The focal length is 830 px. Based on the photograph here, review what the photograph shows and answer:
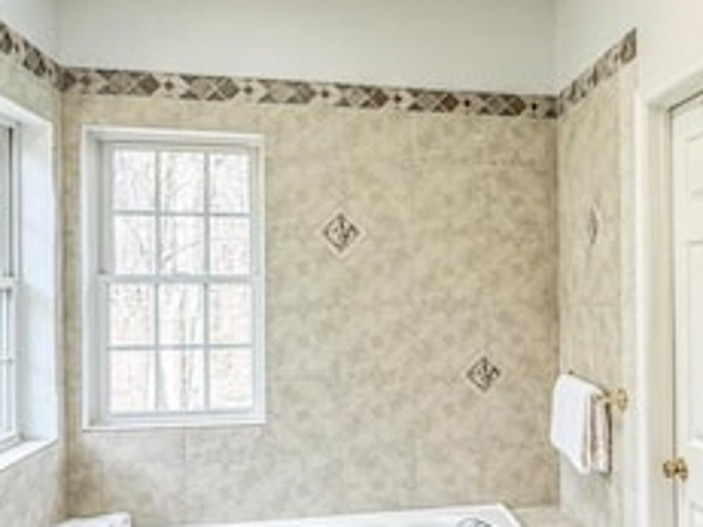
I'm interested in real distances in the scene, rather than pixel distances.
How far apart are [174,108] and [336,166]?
65 cm

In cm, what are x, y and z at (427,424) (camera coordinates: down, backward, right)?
(67, -344, 34)

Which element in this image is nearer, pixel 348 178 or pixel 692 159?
pixel 692 159

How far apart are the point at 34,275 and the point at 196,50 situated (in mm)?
1034

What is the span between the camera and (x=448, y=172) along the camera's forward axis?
345 centimetres

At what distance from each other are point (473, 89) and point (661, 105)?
117 centimetres

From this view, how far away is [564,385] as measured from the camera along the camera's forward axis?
9.95 feet

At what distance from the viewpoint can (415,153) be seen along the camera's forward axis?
3450mm

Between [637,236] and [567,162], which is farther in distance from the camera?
[567,162]

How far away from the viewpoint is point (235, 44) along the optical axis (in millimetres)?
3437

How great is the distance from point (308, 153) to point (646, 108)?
1476 mm

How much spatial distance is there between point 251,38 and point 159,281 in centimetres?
104

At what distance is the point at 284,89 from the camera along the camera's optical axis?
3.45m

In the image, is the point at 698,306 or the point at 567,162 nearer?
the point at 698,306

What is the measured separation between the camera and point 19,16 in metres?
3.00

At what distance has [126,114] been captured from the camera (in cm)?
341

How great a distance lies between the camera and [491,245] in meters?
3.45

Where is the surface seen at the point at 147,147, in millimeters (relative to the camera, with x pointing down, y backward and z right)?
(-465, -3544, -767)

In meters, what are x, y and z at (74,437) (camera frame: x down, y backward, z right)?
(0.66, -3.43, -1.00)

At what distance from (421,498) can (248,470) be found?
2.30ft

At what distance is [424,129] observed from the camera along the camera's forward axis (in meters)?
3.45
